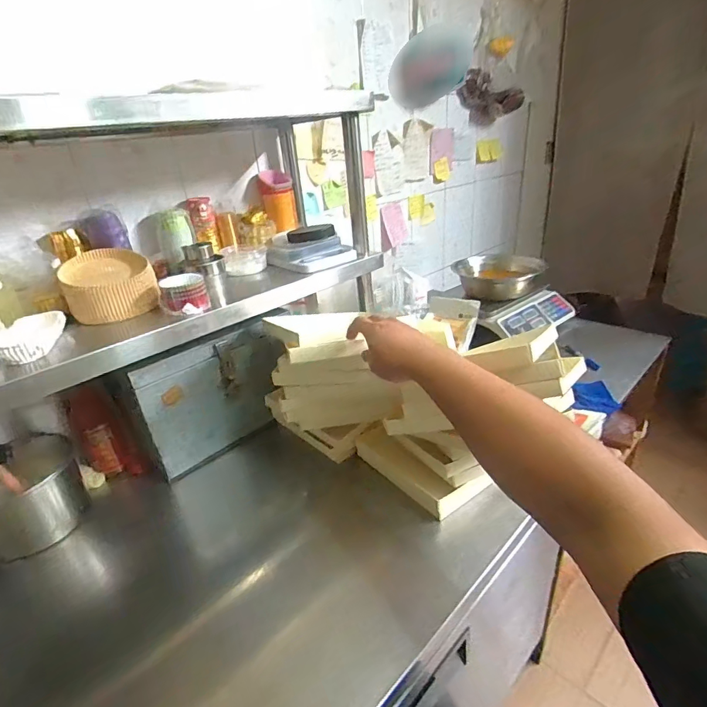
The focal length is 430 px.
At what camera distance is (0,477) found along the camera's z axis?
746mm

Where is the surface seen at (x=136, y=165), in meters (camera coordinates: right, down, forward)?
(-0.444, -0.382, 0.879)

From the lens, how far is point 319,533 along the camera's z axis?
72.5 centimetres

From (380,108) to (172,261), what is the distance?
0.772m

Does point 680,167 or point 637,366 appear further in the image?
point 680,167

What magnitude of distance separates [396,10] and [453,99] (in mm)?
360

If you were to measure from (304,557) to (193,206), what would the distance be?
2.426 feet

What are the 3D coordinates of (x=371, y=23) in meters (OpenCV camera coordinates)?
(0.047, -0.875, 1.166)

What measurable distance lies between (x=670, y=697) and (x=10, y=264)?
0.990m

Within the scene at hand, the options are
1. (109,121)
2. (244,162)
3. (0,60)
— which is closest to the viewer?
(0,60)

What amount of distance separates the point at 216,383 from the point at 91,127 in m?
0.549

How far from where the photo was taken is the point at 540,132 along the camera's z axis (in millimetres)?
1997

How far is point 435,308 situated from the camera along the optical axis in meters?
1.185

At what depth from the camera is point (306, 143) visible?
112.6cm

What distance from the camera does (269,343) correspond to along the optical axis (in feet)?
2.883

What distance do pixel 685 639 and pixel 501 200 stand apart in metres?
1.860

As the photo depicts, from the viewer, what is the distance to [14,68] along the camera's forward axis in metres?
0.742

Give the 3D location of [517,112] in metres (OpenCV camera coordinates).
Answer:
(0.645, -0.947, 1.734)

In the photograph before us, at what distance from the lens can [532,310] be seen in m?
1.266

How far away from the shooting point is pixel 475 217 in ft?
5.793

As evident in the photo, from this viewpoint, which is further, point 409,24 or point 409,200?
point 409,200

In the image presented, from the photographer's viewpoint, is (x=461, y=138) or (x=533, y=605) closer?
(x=533, y=605)

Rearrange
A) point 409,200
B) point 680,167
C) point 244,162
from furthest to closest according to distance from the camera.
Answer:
1. point 680,167
2. point 409,200
3. point 244,162
